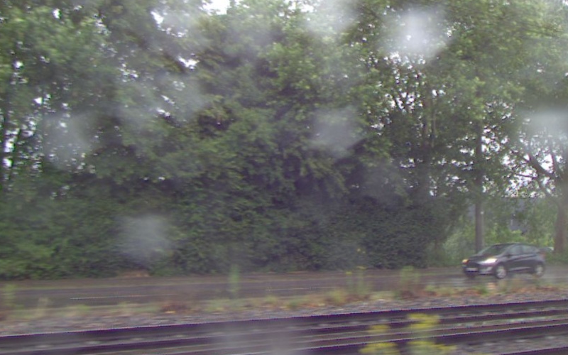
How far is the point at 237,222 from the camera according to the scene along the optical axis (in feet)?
94.2

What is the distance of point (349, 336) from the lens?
928cm

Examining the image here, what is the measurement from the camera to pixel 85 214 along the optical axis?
25.6 meters

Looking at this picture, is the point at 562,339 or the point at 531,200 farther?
the point at 531,200

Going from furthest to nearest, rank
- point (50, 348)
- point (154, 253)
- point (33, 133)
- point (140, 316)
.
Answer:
point (154, 253) > point (33, 133) > point (140, 316) > point (50, 348)

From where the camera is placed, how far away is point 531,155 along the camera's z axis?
43.0m

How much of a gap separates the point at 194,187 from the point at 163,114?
3132 mm

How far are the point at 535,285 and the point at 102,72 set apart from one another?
53.1 feet

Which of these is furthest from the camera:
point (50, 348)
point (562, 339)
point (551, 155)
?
point (551, 155)

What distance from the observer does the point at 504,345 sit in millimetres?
9116

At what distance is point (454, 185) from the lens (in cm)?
3724

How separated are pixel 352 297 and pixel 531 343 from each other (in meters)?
5.20

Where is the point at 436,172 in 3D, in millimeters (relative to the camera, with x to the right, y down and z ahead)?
(8631, -288, 39605)

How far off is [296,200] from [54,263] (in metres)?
10.7

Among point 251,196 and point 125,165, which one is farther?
point 251,196

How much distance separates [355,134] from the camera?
104 ft

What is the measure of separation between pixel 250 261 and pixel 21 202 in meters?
9.59

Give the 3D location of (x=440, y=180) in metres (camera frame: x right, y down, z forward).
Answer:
(8.36, 0.19, 37.38)

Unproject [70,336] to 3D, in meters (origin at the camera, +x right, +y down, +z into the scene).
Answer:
(-3.06, 2.18, 9.93)

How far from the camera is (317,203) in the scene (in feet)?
103

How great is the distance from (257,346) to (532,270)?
37.5 feet

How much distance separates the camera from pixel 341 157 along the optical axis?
31.7m

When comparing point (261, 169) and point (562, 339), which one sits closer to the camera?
point (562, 339)
